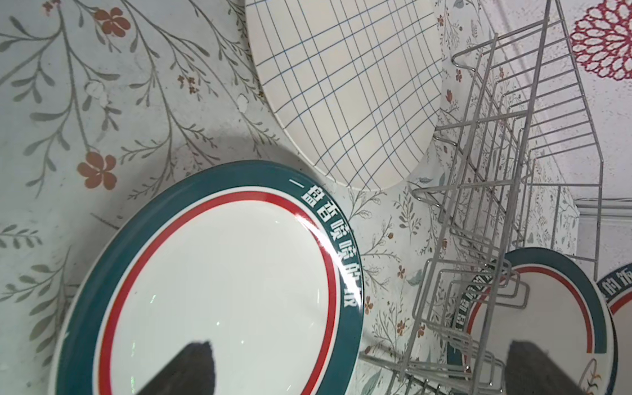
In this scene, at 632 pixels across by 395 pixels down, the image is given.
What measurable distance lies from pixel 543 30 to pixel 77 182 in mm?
394

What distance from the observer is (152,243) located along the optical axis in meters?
0.206

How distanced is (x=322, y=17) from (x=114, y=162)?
0.185 m

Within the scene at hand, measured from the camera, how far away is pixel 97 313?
191mm

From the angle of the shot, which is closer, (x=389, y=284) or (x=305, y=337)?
(x=305, y=337)

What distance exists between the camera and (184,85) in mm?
237

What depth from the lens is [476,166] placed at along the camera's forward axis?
0.490 metres

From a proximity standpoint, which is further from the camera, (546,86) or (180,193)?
(546,86)

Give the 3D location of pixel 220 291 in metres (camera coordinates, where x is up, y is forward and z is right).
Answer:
(-0.051, 0.244, -0.056)

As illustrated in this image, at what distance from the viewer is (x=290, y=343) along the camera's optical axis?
279 mm

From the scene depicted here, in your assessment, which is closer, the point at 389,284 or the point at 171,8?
the point at 171,8

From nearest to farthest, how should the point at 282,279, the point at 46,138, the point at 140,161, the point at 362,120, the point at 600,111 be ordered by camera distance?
the point at 46,138, the point at 140,161, the point at 282,279, the point at 362,120, the point at 600,111

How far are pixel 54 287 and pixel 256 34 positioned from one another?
17.4 centimetres

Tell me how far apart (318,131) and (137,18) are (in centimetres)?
13.9

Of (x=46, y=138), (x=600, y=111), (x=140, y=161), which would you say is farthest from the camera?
(x=600, y=111)

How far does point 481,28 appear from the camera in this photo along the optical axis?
0.509 metres

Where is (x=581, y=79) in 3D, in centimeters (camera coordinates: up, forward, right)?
(19.6, 59.9, 47.2)

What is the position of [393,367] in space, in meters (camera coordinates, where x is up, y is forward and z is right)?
(-0.144, 0.362, 0.073)

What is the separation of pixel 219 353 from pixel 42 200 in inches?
4.81

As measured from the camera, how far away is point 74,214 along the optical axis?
205 mm

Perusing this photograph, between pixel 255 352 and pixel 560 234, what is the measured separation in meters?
0.736

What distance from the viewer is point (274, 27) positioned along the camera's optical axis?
0.269 m

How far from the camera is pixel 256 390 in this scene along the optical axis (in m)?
0.263
